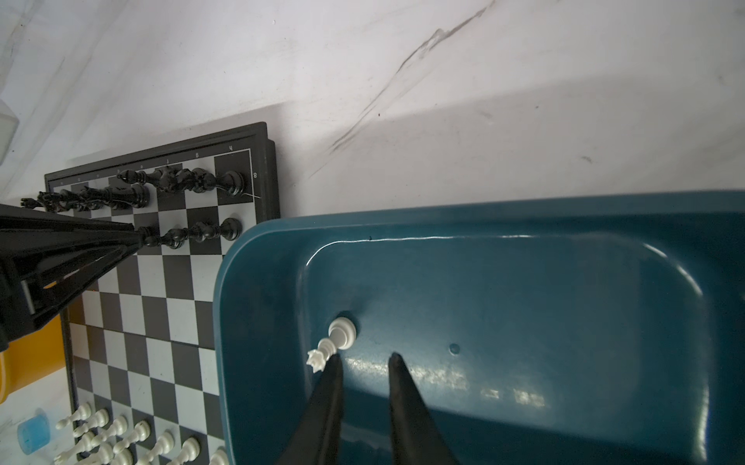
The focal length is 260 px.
Is the small white plastic pawn at (x=84, y=410) sitting left or right of the fingertips? left
Is the blue tray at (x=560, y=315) sitting left or right of the fingertips? right
How far is it, along the gripper's heading, from the fingertips to the blue tray, in centimeters? Leave out the unit. 3.9
Determine, in the wrist camera frame, whether the TCP must shift up or down to point straight at the small white plastic pawn at (x=84, y=410). down
